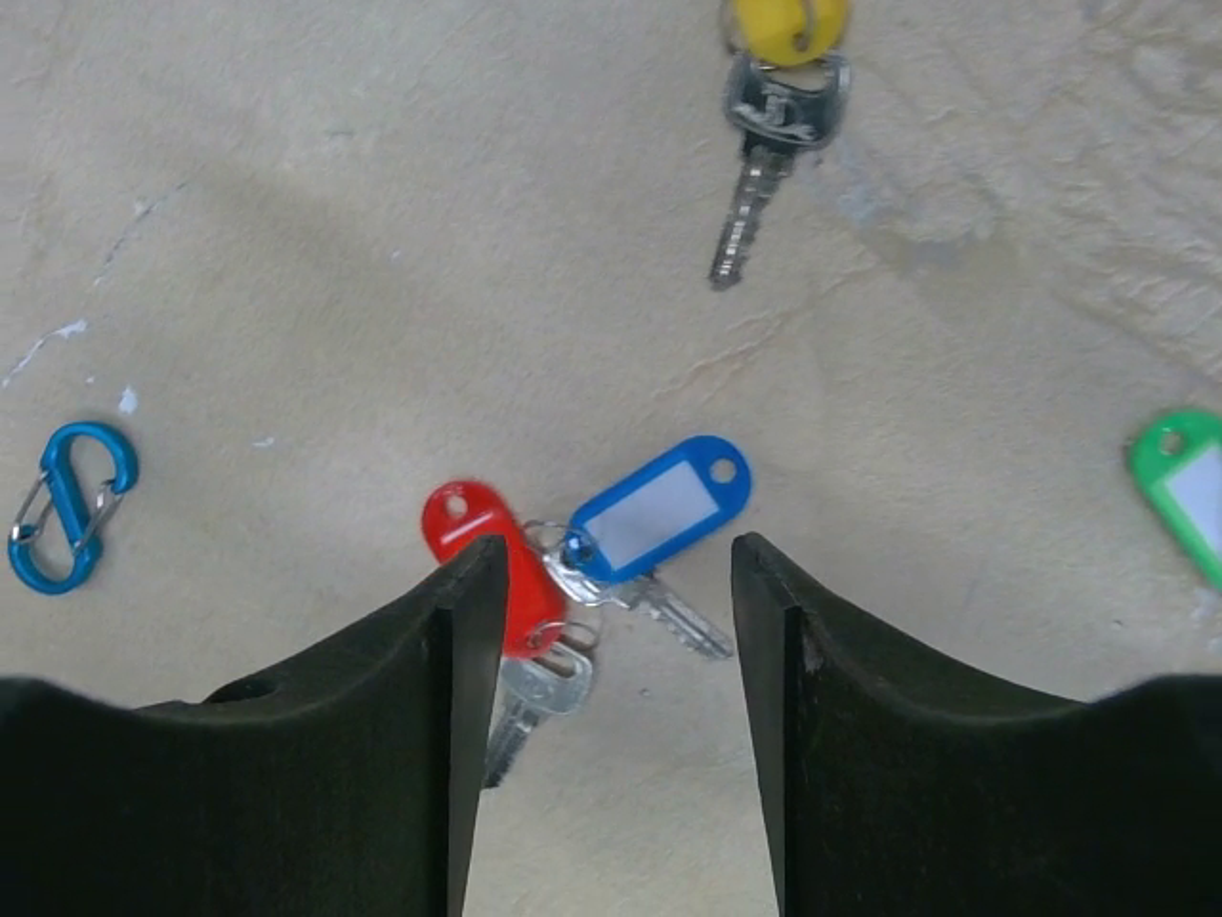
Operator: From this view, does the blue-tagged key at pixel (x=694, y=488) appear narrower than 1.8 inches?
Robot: Yes.
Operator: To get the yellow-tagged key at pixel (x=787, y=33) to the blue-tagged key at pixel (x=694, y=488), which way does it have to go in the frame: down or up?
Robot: down
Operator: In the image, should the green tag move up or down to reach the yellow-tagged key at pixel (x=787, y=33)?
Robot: up
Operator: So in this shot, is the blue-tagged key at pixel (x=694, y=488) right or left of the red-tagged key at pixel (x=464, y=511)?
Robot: right
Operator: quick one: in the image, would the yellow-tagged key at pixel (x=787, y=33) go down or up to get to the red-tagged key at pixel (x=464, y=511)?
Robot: down
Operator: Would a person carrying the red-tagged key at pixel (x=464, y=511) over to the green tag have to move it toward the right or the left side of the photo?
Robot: right
